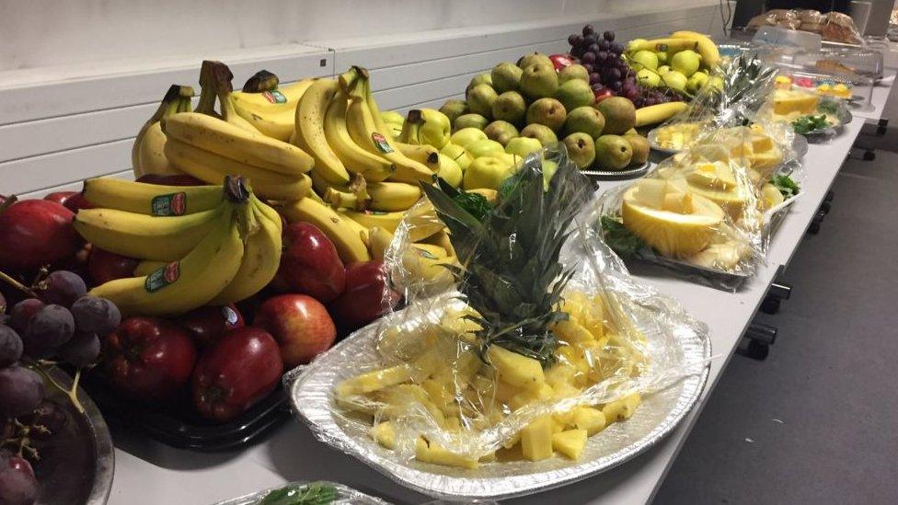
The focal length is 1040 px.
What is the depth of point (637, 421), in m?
1.097
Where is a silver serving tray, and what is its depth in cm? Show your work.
Pixel: (489, 474)
Edges: (294, 411), (670, 430)
Span in the image = sqrt((670 - 294)**2 + (430 - 411)**2) = 376 px
Physical span ~ 37.5 cm
Distance from the camera = focal length * physical span / span in the image = 1040 * 37.5 / 376 = 103.7 cm
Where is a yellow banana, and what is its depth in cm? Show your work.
Pixel: (184, 274)
Edges: (121, 311), (243, 239)
Span in the image = sqrt((243 - 121)**2 + (311 - 239)**2) = 142 px
Physical span ~ 14.0 cm
Distance from the camera = focal length * physical span / span in the image = 1040 * 14.0 / 142 = 102.5 cm
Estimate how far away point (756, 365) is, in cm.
234.4
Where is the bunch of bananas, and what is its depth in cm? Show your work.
Pixel: (181, 242)
Edges: (74, 227), (279, 253)
Span in the image = sqrt((279 - 74)**2 + (253 - 227)**2) = 207 px
Physical span ~ 20.9 cm
Distance from the camera = focal length * physical span / span in the image = 1040 * 20.9 / 207 = 105.0 cm
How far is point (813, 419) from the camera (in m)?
2.138
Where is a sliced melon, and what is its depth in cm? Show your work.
Pixel: (672, 224)
Edges: (622, 216), (713, 230)
Span in the image = sqrt((713 - 622)**2 + (230 - 216)**2) = 92 px
Physical span ~ 13.4 cm
Distance from the camera = focal length * physical span / span in the image = 1040 * 13.4 / 92 = 151.5 cm
